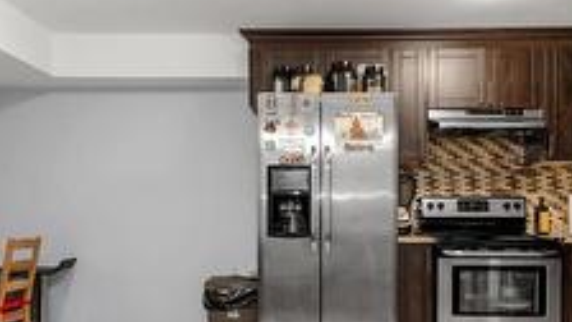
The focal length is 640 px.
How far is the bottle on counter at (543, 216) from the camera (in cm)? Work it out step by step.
Edge pixels: (543, 196), (542, 236)
Physical size: about 28.5 cm
Size in pixels = sqrt((543 - 542)^2 + (236 - 196)^2) = 40 px
Distance from the camera = focal length * physical size / size in pixels = 640 * 28.5 / 40 = 456.0 cm
